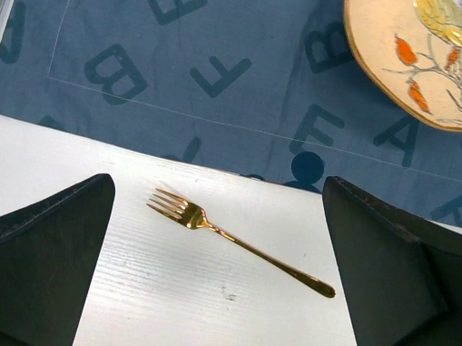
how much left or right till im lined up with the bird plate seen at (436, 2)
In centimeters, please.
right by 17.8
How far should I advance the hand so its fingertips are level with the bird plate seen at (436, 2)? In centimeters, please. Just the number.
19.8
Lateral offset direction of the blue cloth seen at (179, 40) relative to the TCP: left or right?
left
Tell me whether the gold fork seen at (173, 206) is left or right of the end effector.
left
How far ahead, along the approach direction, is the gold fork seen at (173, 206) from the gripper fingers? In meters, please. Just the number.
0.090
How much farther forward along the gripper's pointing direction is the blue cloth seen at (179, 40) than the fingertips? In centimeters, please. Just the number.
22.7
